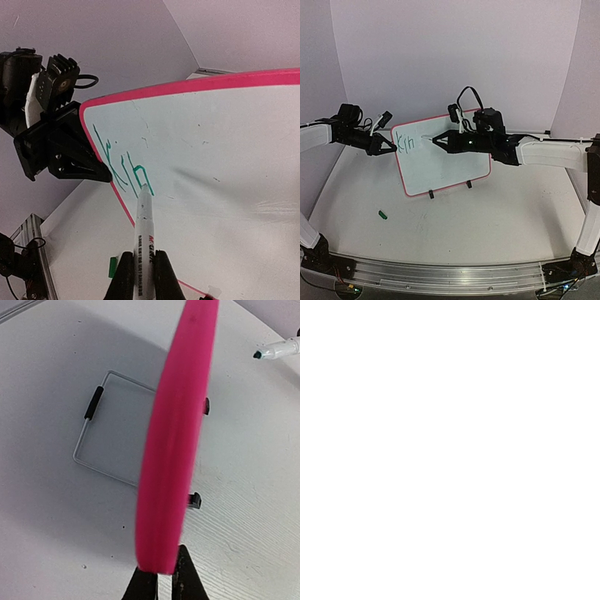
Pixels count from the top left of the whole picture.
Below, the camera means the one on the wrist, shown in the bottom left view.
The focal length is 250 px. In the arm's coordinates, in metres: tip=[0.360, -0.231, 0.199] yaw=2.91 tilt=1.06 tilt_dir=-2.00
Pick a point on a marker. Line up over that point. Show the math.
Marker: at (284, 347)
Spot straight below the gripper: (110, 563)
Offset right in the image ≈ 0.050 m
Offset up in the image ≈ 0.094 m
Image right, in the arm's axes = (cos(yaw), sin(yaw)) = (cos(2.91), sin(2.91)) = (-0.973, 0.230)
Image up, in the arm's axes = (-sin(yaw), cos(yaw)) = (-0.230, -0.973)
Move = offset right × image right + offset up × image up = 0.050 × (-0.973, 0.230) + 0.094 × (-0.230, -0.973) = (-0.070, -0.080) m
Target = tip + move = (0.360, -0.231) + (-0.070, -0.080) = (0.290, -0.311) m
Distance to move = √((-0.070)² + (-0.080)²) = 0.106 m
Already lined up (within 0.02 m)? 0.106 ≥ 0.02, so no
